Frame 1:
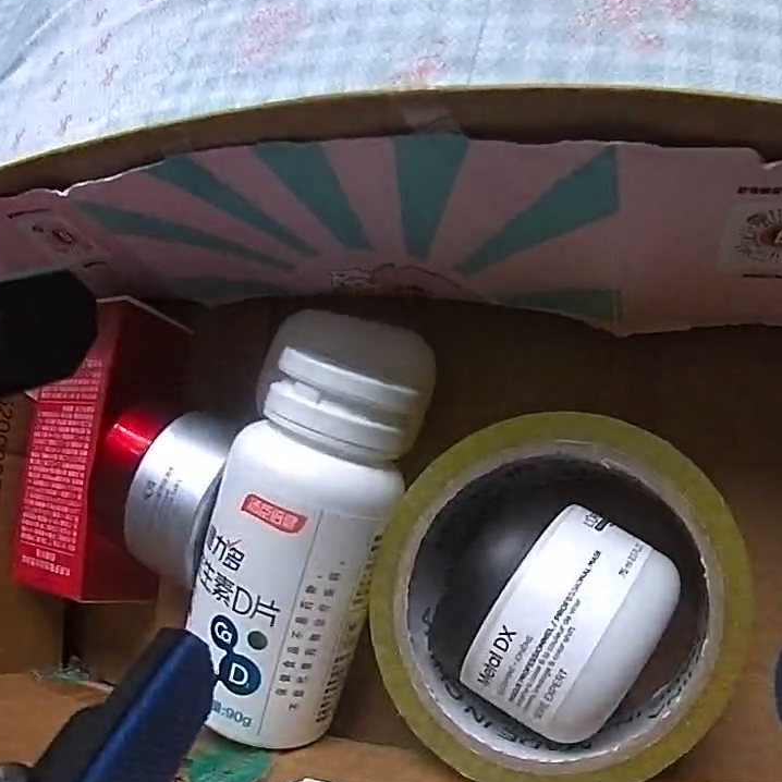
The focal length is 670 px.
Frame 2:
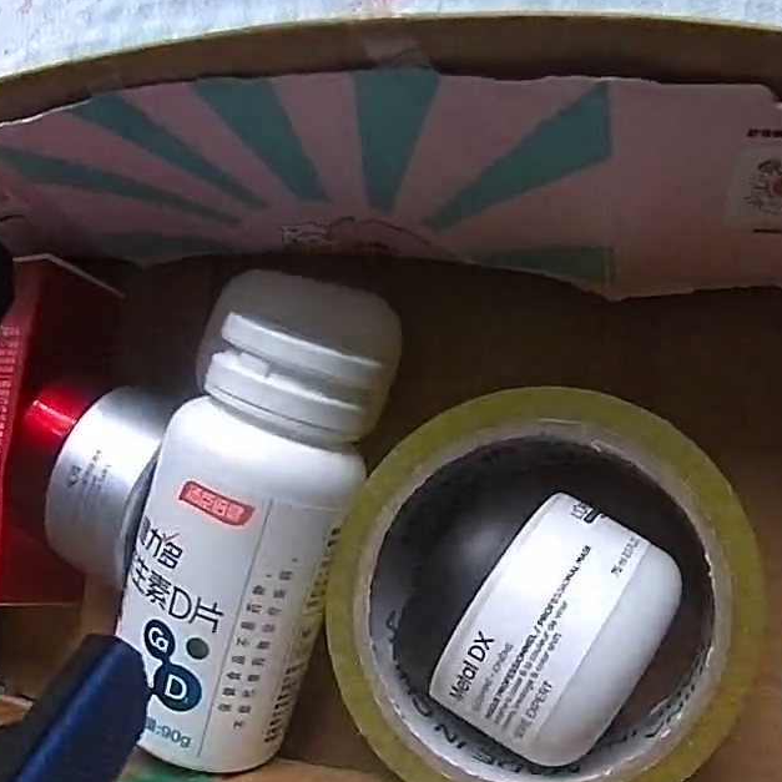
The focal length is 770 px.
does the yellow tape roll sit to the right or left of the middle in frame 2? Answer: right
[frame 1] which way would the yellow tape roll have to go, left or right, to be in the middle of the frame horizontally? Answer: left
